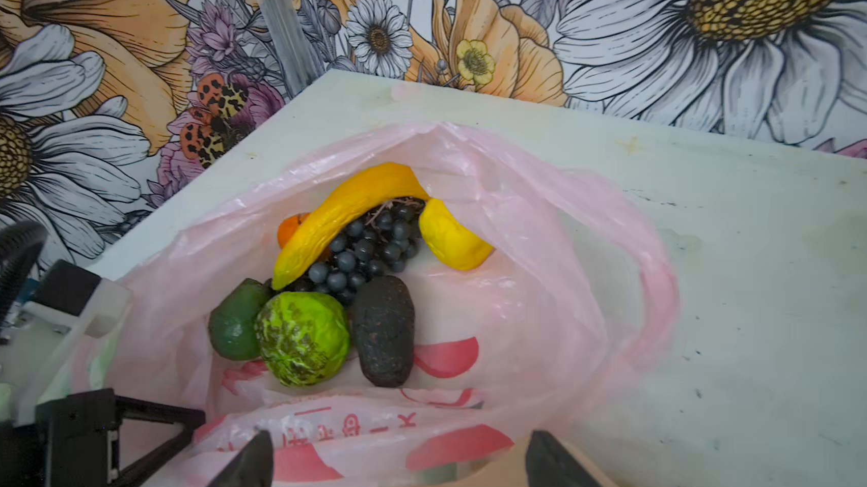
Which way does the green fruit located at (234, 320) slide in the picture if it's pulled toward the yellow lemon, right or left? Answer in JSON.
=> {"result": "right"}
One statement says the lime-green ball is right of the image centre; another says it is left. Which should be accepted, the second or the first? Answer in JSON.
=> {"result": "the second"}
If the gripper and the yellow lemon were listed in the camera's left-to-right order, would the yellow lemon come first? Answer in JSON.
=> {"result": "no"}
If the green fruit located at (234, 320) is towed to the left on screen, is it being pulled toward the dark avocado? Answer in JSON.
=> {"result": "no"}
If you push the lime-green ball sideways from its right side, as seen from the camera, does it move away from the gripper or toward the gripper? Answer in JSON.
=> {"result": "away from the gripper"}
